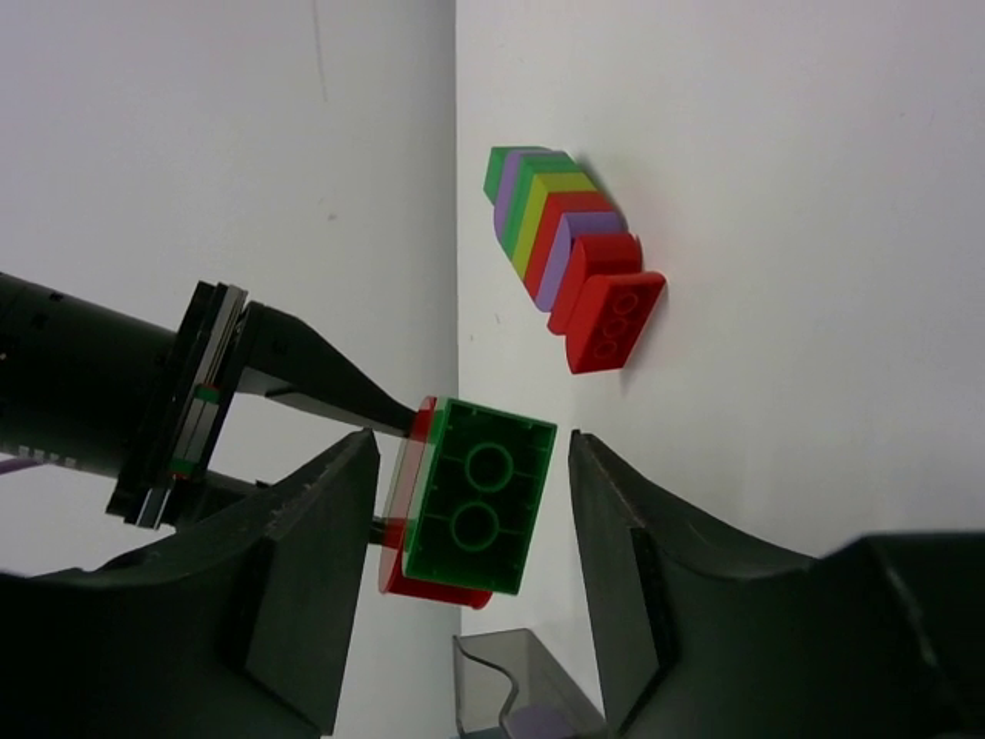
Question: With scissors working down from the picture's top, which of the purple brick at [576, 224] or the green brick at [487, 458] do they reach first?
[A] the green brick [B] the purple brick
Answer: B

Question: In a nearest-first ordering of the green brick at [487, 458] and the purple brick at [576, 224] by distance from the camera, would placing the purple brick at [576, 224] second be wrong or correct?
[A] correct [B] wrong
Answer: A

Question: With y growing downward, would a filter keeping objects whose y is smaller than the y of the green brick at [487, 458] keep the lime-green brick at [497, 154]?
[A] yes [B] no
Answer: A

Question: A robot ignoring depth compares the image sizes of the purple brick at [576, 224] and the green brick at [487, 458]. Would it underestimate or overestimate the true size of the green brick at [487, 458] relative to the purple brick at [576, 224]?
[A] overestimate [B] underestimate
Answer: A

